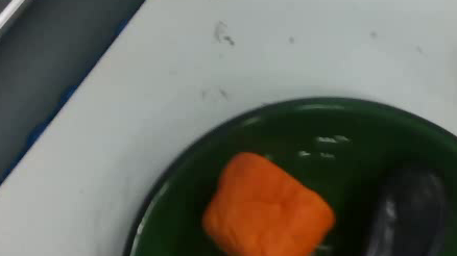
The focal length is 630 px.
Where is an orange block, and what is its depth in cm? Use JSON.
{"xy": [267, 221], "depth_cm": 30.5}
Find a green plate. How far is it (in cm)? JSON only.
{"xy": [339, 145], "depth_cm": 36.2}
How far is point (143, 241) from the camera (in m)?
0.33
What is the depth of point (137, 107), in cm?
38.8
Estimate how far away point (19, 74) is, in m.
0.43
